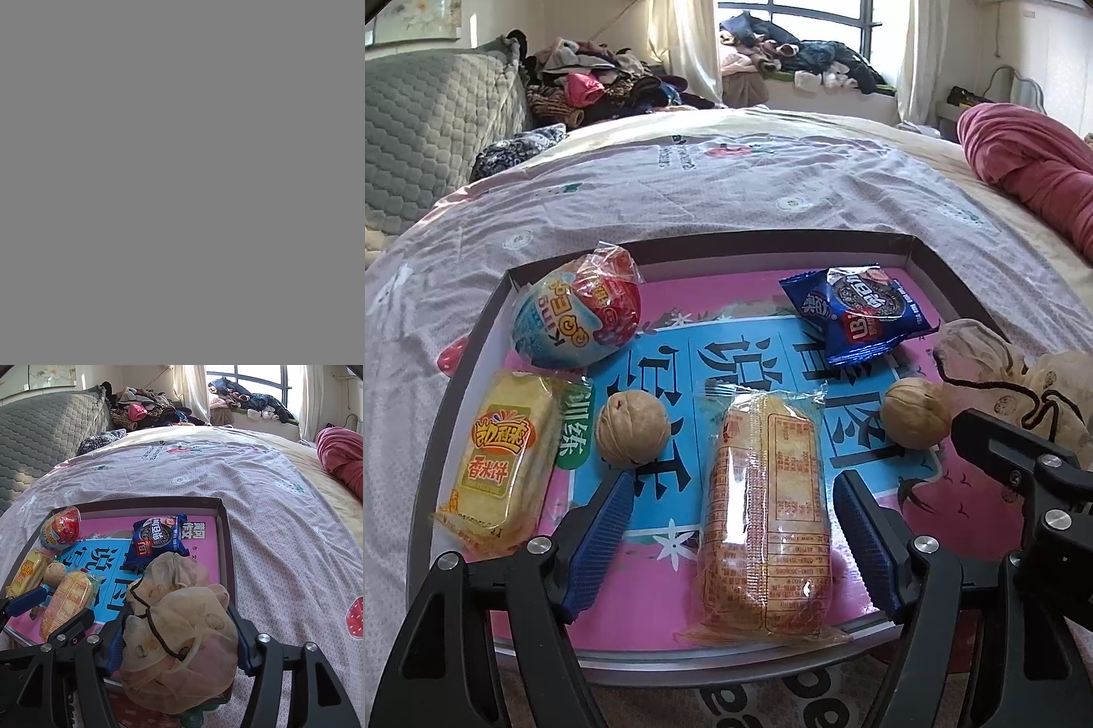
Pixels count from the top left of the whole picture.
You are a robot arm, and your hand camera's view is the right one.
Estimate depth: the blue cookie pack at x=859, y=313.
[a] 16.9 cm [b] 31.1 cm
a
Depth estimate for the yellow rice-cake pack at x=498, y=458, please.
[a] 110.1 cm [b] 11.4 cm [c] 24.3 cm [d] 51.7 cm
b
Is the distance from the camera to the spot at x=528, y=229 smaller than the distance from the camera to the red-blue egg toy at x=579, y=313?
[a] Yes [b] No
b
Find the distance between the yellow rice-cake pack at x=498, y=458 and the red-blue egg toy at x=579, y=313.
[a] 37.9 cm [b] 22.1 cm [c] 12.8 cm [d] 7.5 cm
d
